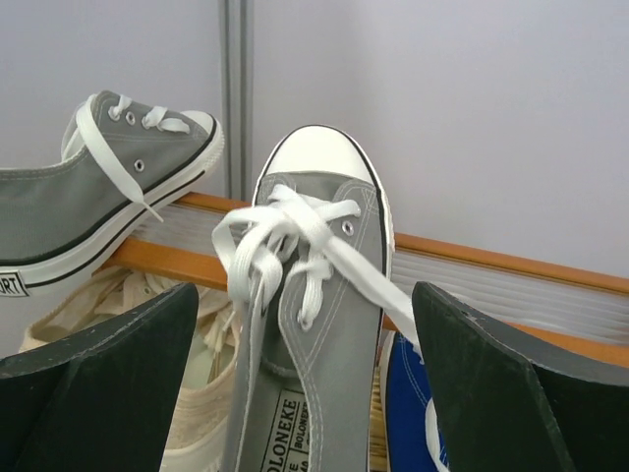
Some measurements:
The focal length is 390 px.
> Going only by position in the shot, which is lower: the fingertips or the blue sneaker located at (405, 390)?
the blue sneaker located at (405, 390)
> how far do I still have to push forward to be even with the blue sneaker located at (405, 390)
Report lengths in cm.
1.9 centimeters
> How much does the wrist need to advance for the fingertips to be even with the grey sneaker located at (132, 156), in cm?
12.8 centimeters
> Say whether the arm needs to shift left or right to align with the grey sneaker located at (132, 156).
left
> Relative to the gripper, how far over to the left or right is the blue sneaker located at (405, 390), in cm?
right 7.3 centimeters
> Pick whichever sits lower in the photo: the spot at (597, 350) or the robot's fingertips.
the spot at (597, 350)
